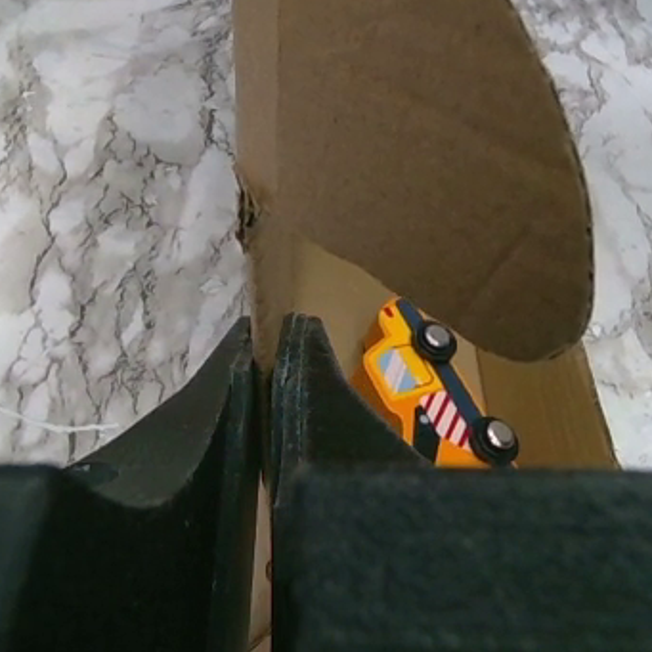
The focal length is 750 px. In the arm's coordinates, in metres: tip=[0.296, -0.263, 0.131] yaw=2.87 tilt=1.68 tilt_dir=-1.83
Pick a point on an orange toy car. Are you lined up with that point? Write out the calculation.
Orange toy car: pixel (408, 375)
Spot straight below the gripper: (274, 334)
Gap right in the image ≈ 0.052 m
Gap up in the image ≈ 0.059 m, after correcting for the viewing angle (in raw pixels, the point is below the landing spot)
Image right, in the arm's axes = (cos(yaw), sin(yaw)) = (cos(2.87), sin(2.87)) = (-0.963, 0.268)
Image up, in the arm's axes = (-sin(yaw), cos(yaw)) = (-0.268, -0.963)
Move = gap right × image right + gap up × image up = 0.052 × (-0.963, 0.268) + 0.059 × (-0.268, -0.963) = (-0.066, -0.043) m
New position = tip + move = (0.296, -0.263) + (-0.066, -0.043) = (0.230, -0.306) m
Length of the move = √((-0.066)² + (-0.043)²) = 0.079 m
Lined up (within 0.02 m)? 0.079 ≥ 0.02, so no
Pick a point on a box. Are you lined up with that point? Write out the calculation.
Box: pixel (408, 163)
Spot straight below the gripper: (274, 334)
Gap right in the image ≈ 0.014 m
Gap up in the image ≈ -0.013 m, after correcting for the viewing angle (in raw pixels, the point is above the landing spot)
Image right, in the arm's axes = (cos(yaw), sin(yaw)) = (cos(2.87), sin(2.87)) = (-0.963, 0.268)
Image up, in the arm's axes = (-sin(yaw), cos(yaw)) = (-0.268, -0.963)
Move = gap right × image right + gap up × image up = 0.014 × (-0.963, 0.268) + (-0.013) × (-0.268, -0.963) = (-0.010, 0.016) m
New position = tip + move = (0.296, -0.263) + (-0.010, 0.016) = (0.286, -0.247) m
Length of the move = √((-0.010)² + 0.016²) = 0.019 m
Lined up (within 0.02 m)? 0.019 < 0.02, so yes
